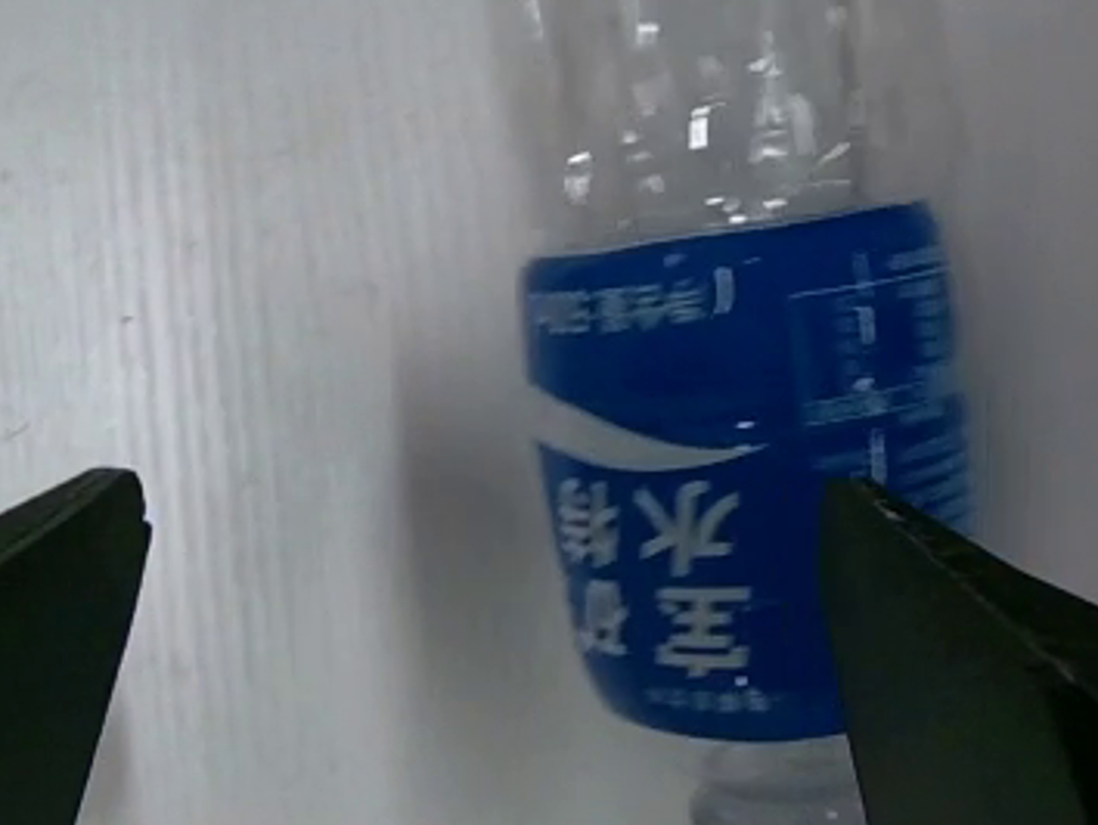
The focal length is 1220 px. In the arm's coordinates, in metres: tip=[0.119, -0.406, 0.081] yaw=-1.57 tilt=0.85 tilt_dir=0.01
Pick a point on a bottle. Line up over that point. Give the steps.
Bottle: at (742, 510)
Where the gripper would land: (493, 444)
Gap right in the picture ≈ 0.034 m
Gap up in the picture ≈ -0.002 m
Picture right, in the arm's axes = (cos(yaw), sin(yaw)) = (cos(-1.57), sin(-1.57)) = (0.001, -1.000)
Picture up, in the arm's axes = (-sin(yaw), cos(yaw)) = (1.000, 0.001)
Move = gap right · picture right + gap up · picture up = 0.034 · (0.001, -1.000) + (-0.002) · (1.000, 0.001) = (-0.002, -0.034) m
New position = tip + move = (0.119, -0.406) + (-0.002, -0.034) = (0.117, -0.440) m
Length of the move = √((-0.002)² + (-0.034)²) = 0.034 m
Lined up before moving (within 0.02 m)? 0.034 ≥ 0.02, so no
